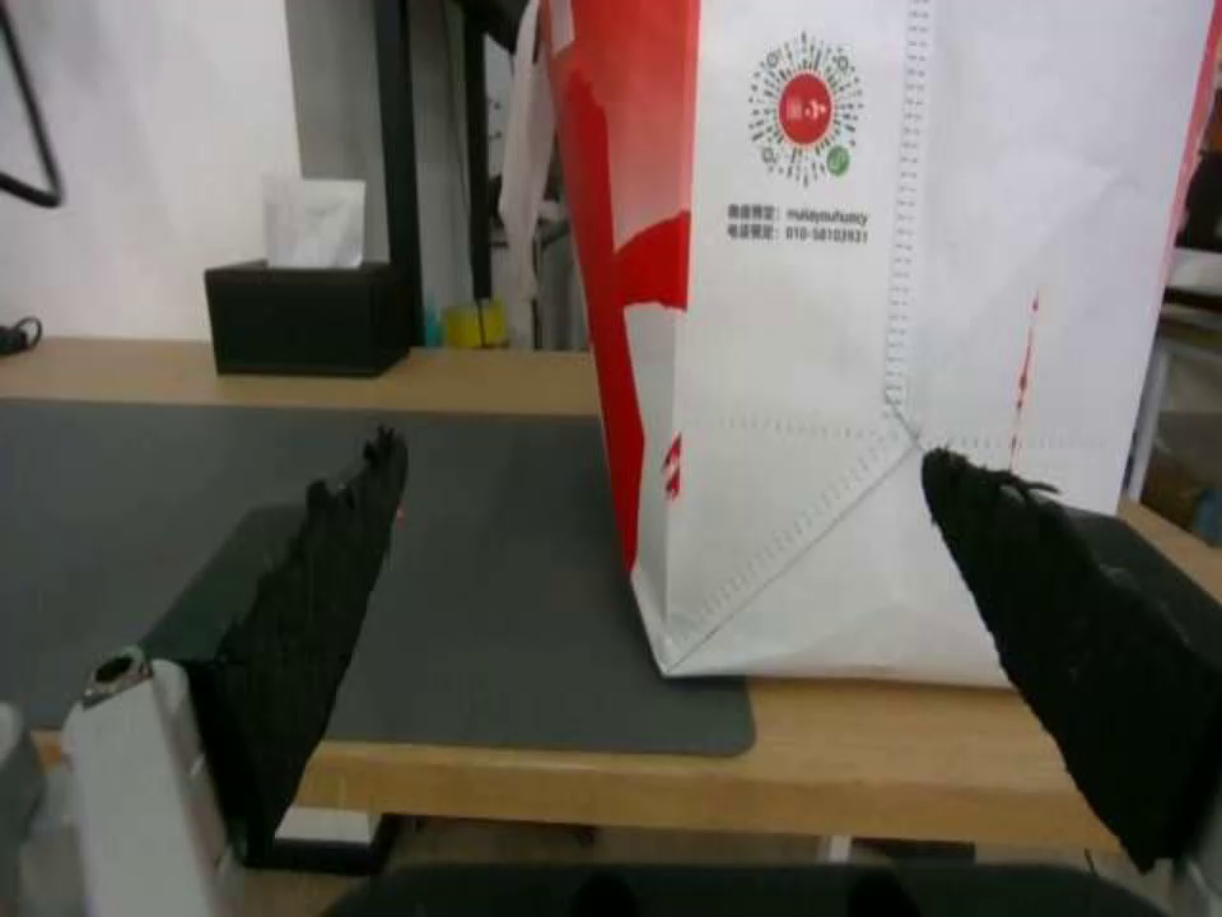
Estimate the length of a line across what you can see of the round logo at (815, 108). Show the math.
Physical size: about 4.4 cm
Edges: (750, 108), (861, 108)
Apparent size = 861 - 750 = 111 px
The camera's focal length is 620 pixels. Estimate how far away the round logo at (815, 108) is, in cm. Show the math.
Depth = focal length * physical size / apparent size = 620 * 4.4 / 111 = 24.6 cm
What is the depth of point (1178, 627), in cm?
7.2
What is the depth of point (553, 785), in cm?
27.6
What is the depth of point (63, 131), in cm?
83.6
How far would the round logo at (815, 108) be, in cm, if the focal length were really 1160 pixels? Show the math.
Depth = focal length * physical size / apparent size = 1160 * 4.4 / 111 = 46.0 cm
